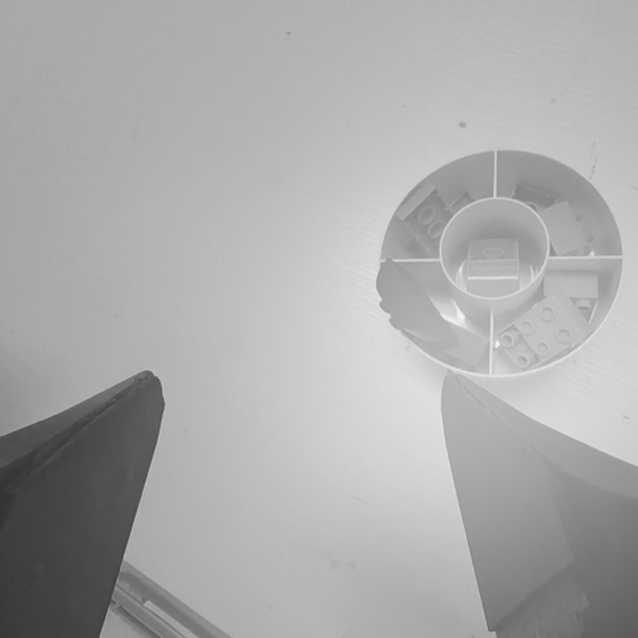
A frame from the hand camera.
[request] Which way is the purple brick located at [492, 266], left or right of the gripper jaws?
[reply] right
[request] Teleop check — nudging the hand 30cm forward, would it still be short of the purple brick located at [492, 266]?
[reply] No
